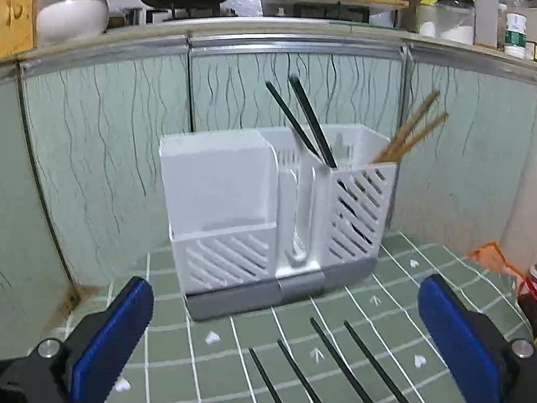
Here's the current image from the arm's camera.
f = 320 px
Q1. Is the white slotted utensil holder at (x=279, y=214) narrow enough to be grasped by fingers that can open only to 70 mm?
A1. no

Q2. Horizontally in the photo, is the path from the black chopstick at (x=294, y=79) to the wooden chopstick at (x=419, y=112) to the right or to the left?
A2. right

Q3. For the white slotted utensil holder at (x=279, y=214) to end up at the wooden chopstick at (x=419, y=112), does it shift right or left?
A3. right

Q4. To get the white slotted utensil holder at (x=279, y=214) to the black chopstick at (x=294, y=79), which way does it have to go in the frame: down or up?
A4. up

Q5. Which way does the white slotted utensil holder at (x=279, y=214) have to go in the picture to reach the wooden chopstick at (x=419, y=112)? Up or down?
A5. up

